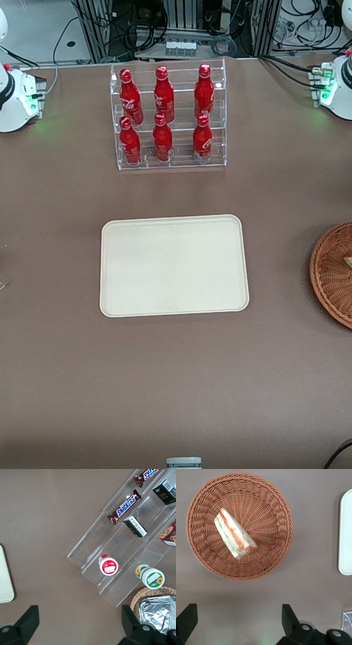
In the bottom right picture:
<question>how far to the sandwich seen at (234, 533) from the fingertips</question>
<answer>8.7 in</answer>
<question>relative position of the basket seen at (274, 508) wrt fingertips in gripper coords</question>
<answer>3.1 in right; 6.1 in up; 10.3 in forward</answer>
